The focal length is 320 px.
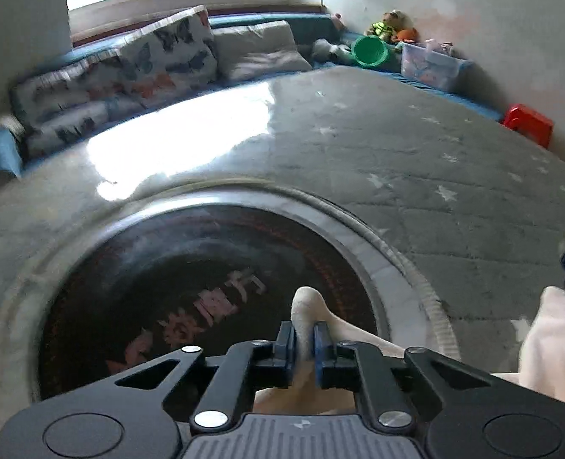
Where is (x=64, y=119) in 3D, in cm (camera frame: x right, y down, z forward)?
(-100.5, -52.0, 112.7)

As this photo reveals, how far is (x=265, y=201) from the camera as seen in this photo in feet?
0.892

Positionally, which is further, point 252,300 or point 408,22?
point 408,22

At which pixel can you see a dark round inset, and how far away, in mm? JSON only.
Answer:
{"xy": [200, 293], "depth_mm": 203}

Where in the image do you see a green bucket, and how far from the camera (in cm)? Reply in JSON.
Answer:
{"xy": [370, 51], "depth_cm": 187.5}

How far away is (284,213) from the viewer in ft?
0.855

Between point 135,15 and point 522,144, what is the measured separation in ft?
8.181

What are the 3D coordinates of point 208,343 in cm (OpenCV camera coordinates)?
(-4.5, 6.7, 17.6)

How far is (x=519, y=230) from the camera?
0.830 ft

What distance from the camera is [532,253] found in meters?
0.228

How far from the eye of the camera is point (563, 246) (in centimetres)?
23.7

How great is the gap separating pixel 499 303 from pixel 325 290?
0.134 m

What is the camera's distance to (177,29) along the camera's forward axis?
1.399 m

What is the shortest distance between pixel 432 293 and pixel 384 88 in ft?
1.640

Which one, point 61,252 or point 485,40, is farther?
point 485,40

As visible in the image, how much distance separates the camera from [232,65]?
5.419 ft

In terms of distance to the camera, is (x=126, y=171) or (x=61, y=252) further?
(x=126, y=171)

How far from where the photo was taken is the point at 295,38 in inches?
76.75

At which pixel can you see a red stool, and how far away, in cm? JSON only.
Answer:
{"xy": [528, 124], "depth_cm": 125.4}

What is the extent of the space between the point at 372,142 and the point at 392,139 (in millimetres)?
35
